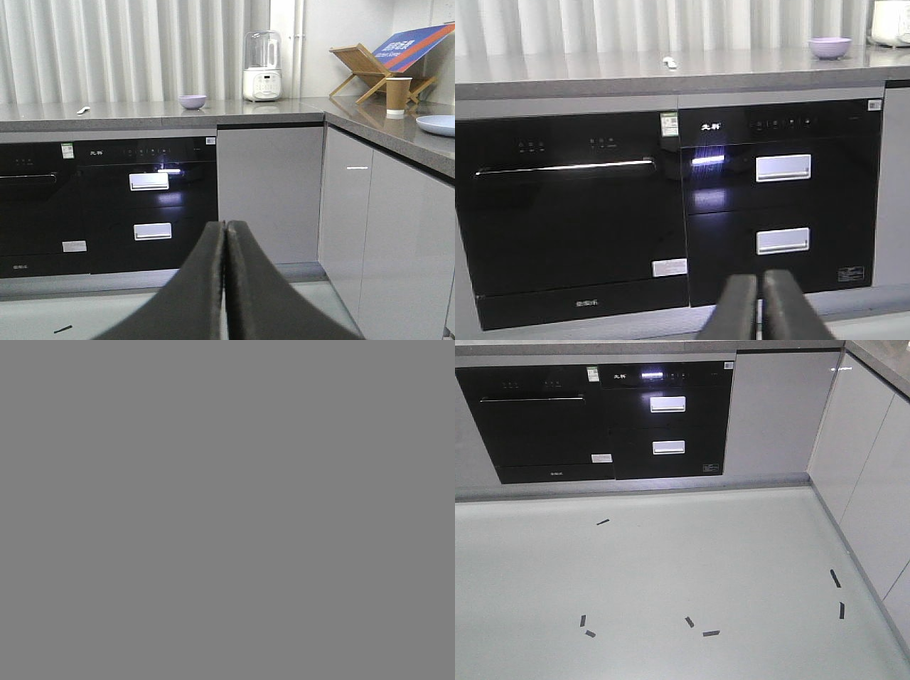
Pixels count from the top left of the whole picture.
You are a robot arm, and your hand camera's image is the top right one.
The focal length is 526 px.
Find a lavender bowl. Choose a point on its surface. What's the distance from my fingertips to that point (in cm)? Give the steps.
Where the fingertips would meet: pixel (757, 305), depth: about 12.0 cm
Lavender bowl: pixel (830, 48), depth: about 158.2 cm
Forward = object depth - fingertip depth = 158.2 - 12.0 = 146.2 cm
Right of the fingertips: about 22.0 cm
Down from the fingertips: about -40.6 cm
Distance = sqrt(forward^2 + right^2 + down^2) = sqrt(146.2^2 + 22.0^2 + (-40.6)^2) = 153.3 cm
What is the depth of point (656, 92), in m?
1.367
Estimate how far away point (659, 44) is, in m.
1.980
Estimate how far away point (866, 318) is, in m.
1.723
